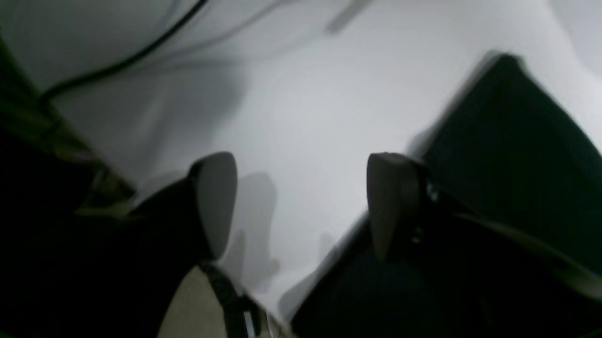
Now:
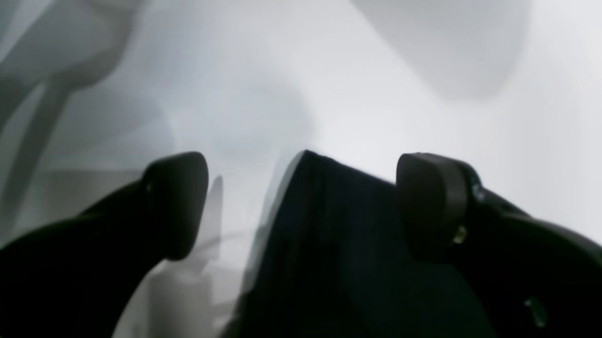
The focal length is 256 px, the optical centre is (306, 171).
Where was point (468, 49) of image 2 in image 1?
out of view
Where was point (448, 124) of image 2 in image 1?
[591, 77]
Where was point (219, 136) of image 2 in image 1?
[455, 29]
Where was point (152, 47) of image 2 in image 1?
out of view
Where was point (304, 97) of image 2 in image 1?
[507, 28]
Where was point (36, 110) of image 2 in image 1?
out of view
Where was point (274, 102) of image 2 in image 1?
[490, 24]
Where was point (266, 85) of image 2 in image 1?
[487, 14]
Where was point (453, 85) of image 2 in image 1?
[597, 57]
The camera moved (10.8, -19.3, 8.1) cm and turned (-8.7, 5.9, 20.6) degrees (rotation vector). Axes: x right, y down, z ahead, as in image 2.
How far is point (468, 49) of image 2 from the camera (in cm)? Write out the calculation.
In image 1: out of view, so can't triangulate
Depth ~ 17.6 cm
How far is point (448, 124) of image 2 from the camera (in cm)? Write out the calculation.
In image 1: (591, 77)
Lens distortion: too large to triangulate
Depth ~ 17.1 cm
